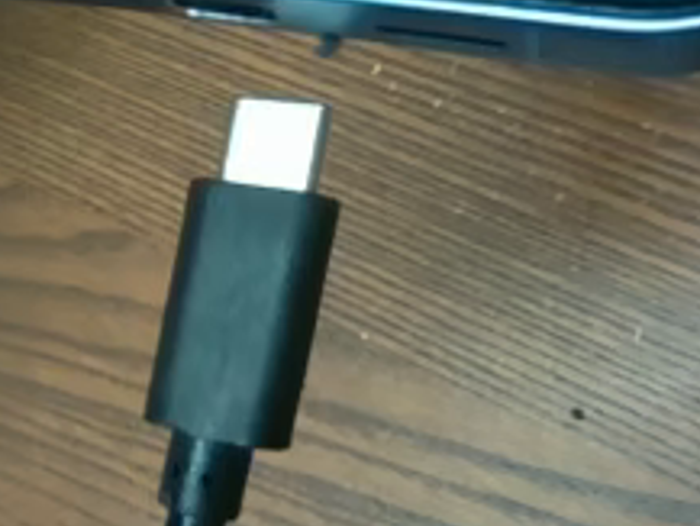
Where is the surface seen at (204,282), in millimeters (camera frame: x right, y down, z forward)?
(-12, 2, 86)

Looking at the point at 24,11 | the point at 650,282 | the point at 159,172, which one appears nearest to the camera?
the point at 650,282

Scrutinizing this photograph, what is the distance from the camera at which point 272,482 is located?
0.968 feet

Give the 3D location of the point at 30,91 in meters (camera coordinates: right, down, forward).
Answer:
(-0.106, -0.057, 0.342)

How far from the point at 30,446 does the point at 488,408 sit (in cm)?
14.9

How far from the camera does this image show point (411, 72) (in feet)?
0.97

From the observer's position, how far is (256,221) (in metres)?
0.09

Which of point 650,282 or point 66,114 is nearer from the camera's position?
point 650,282

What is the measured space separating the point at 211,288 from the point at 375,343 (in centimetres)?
20.5

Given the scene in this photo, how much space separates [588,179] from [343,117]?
6.8cm

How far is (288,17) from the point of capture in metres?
0.08

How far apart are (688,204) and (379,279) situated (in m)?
0.08

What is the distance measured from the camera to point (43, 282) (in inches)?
13.08

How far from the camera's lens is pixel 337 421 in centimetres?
29.0

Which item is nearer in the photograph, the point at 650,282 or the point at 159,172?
the point at 650,282

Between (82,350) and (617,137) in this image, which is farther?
(82,350)

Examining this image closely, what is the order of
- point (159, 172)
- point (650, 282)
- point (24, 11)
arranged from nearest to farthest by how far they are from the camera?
point (650, 282) < point (159, 172) < point (24, 11)

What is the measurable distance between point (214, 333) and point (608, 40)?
0.04 metres

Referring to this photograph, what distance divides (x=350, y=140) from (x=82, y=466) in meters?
0.13

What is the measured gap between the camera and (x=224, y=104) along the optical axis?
315 millimetres

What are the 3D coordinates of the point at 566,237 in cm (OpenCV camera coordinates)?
(5.2, -0.6, 27.5)

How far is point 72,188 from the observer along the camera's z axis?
1.089ft

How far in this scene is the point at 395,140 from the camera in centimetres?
29.5
